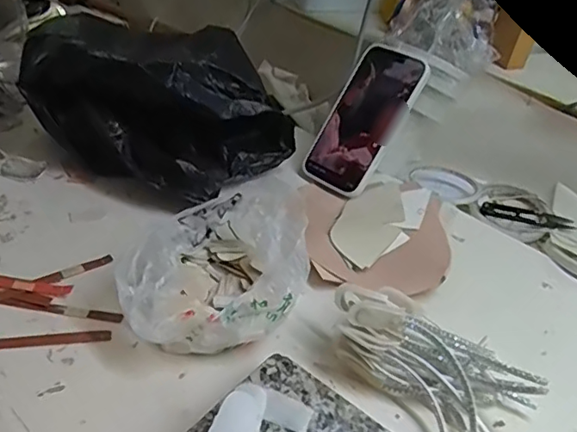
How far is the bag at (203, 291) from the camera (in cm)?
50.3
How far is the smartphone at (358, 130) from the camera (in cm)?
64.3
